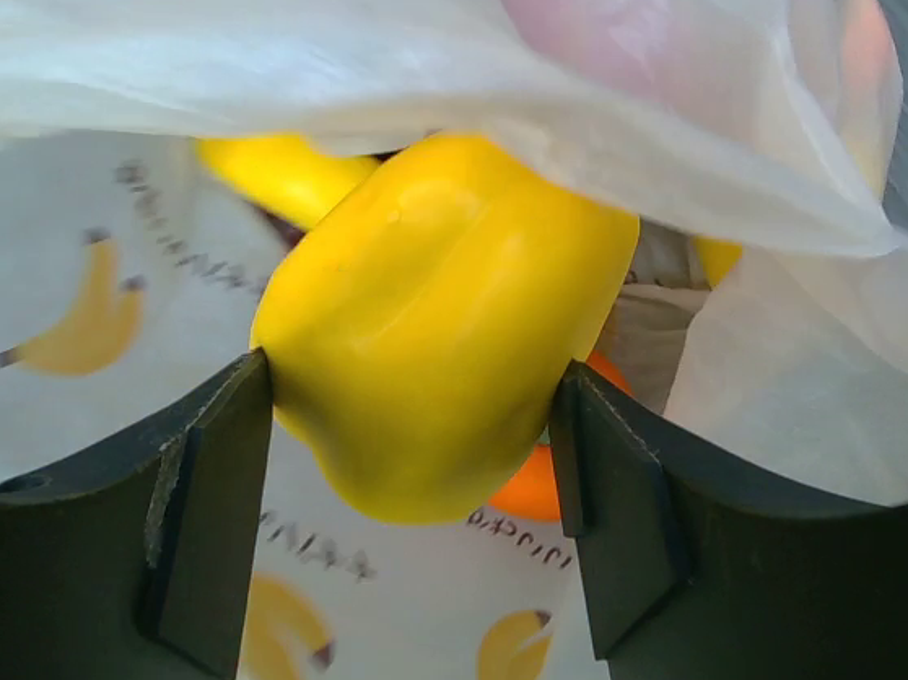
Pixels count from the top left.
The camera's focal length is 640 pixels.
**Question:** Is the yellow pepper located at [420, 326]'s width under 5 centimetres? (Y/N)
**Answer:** N

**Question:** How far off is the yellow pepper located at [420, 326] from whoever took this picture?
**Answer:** 12.7 centimetres

